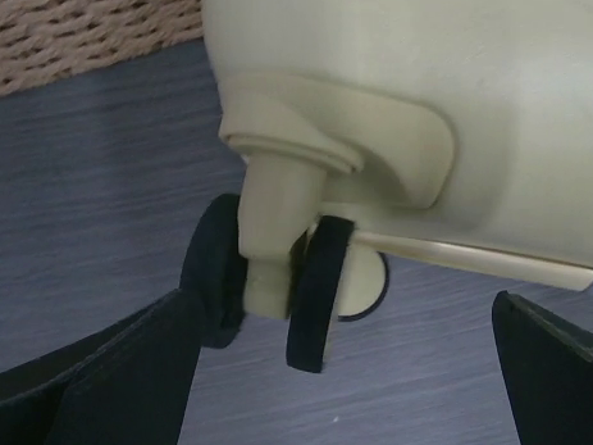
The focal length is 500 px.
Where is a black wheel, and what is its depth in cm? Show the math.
Pixel: (316, 285)
Endpoints: (299, 370), (333, 217)
Apparent size = √((333 − 299)² + (370 − 217)²) = 157 px
True size ≈ 4.9 cm
Depth = focal length × true size ÷ apparent size = 500 × 4.9 ÷ 157 = 15.6 cm
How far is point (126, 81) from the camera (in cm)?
34.5
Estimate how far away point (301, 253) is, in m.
0.154
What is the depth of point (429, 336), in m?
0.352
